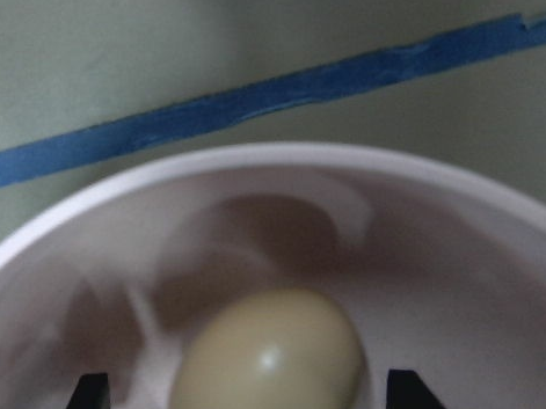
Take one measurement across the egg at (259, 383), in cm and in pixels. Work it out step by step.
Actual size: about 5.4 cm
Endpoints: (173, 383), (359, 383)
Apparent size = 359 - 173 = 186 px
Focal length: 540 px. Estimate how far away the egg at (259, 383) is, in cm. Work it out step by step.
Depth = focal length * actual size / apparent size = 540 * 5.4 / 186 = 15.7 cm
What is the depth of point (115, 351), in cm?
15.6
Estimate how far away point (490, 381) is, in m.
0.153
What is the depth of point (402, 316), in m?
0.153
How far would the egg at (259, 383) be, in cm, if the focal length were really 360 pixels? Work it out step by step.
Depth = focal length * actual size / apparent size = 360 * 5.4 / 186 = 10.5 cm
